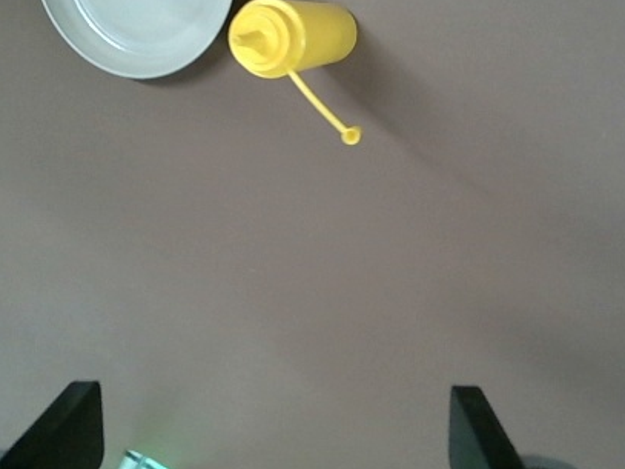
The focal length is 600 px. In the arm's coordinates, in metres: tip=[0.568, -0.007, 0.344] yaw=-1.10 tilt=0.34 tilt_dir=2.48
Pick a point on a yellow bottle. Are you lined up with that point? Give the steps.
Yellow bottle: pixel (280, 37)
Going straight down, the gripper lands at: (432, 150)
Offset right in the picture ≈ -0.072 m
Offset up in the picture ≈ 0.093 m
Picture right, in the arm's axes = (cos(yaw), sin(yaw)) = (cos(-1.10), sin(-1.10)) = (0.454, -0.891)
Picture up, in the arm's axes = (-sin(yaw), cos(yaw)) = (0.891, 0.454)
Move = offset right × picture right + offset up × picture up = -0.072 × (0.454, -0.891) + 0.093 × (0.891, 0.454) = (0.050, 0.106) m
Target = tip + move = (0.568, -0.007) + (0.050, 0.106) = (0.618, 0.099) m
Length of the move = √(0.050² + 0.106²) = 0.117 m
Lined up (within 0.02 m)? 0.117 ≥ 0.02, so no
